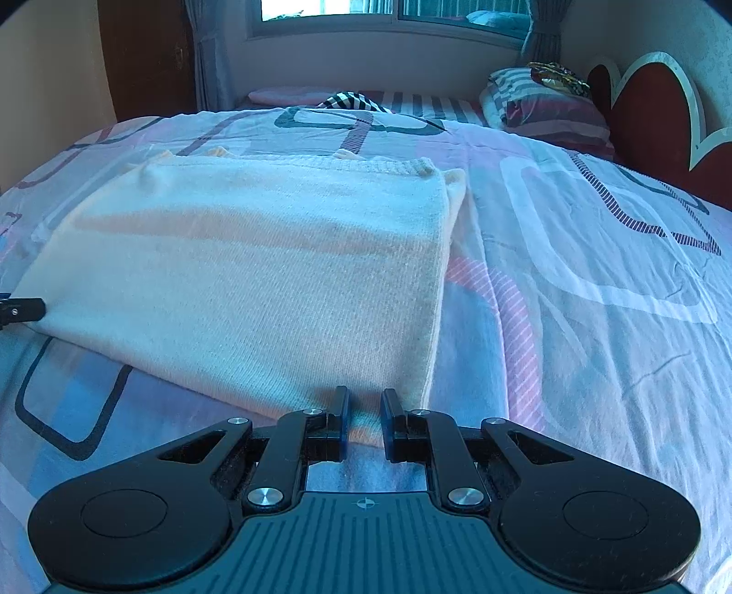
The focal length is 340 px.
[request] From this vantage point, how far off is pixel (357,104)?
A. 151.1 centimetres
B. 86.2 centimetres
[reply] B
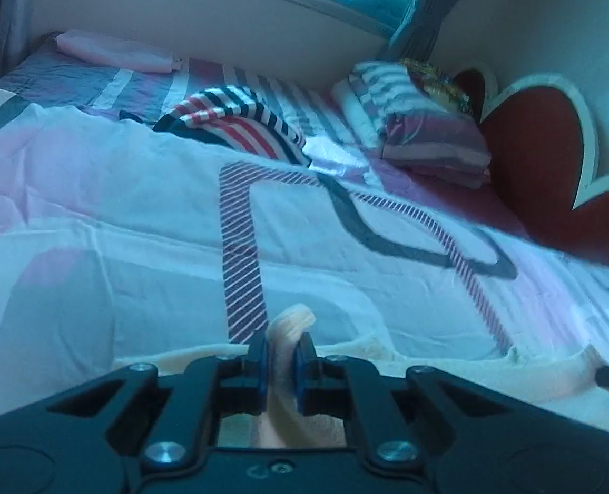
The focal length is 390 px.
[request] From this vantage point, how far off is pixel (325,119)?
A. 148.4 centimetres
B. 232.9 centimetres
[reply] A
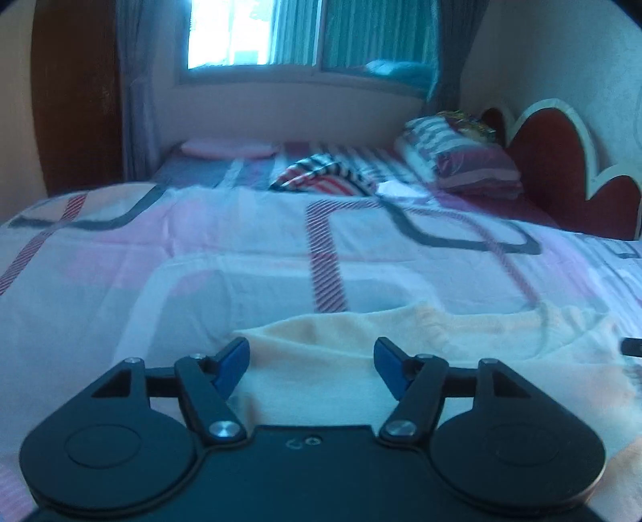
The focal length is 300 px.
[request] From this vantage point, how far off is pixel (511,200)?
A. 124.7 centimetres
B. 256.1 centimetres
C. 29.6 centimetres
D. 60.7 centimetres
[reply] A
